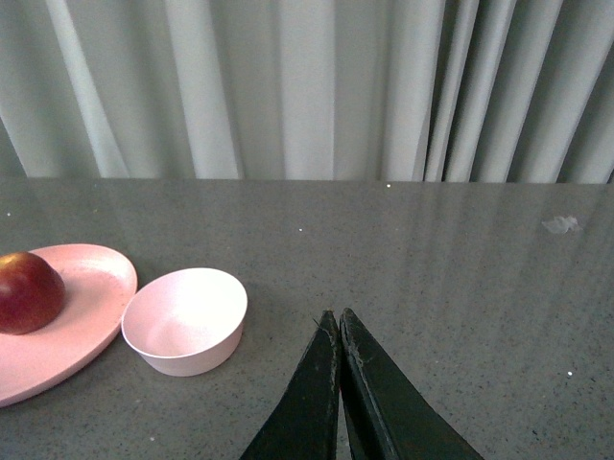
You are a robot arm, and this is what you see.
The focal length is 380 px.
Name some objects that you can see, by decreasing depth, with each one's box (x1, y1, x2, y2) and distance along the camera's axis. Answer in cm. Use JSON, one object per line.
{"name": "white curtain", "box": [0, 0, 614, 183], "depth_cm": 59.5}
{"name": "pink plate", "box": [0, 244, 137, 407], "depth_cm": 46.8}
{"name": "pink bowl", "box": [121, 268, 248, 377], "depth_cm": 40.9}
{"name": "red apple", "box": [0, 252, 65, 334], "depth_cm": 38.3}

